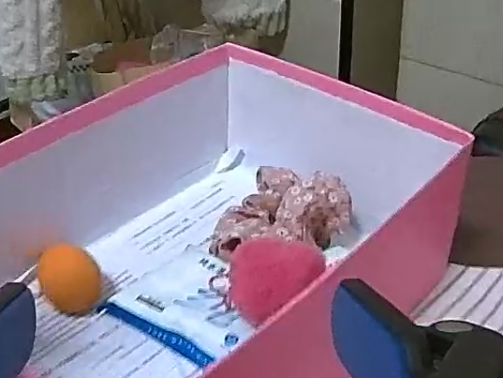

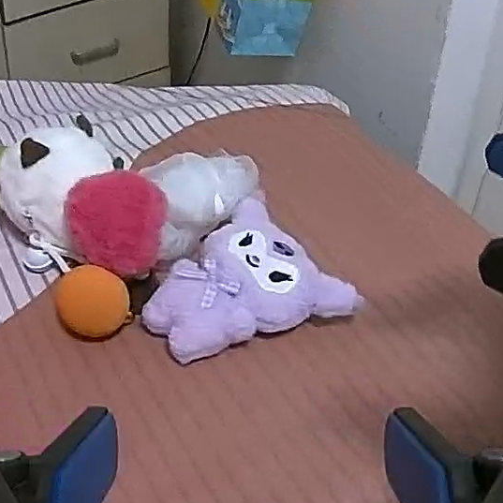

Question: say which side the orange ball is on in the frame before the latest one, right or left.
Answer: Left

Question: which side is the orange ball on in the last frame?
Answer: Left

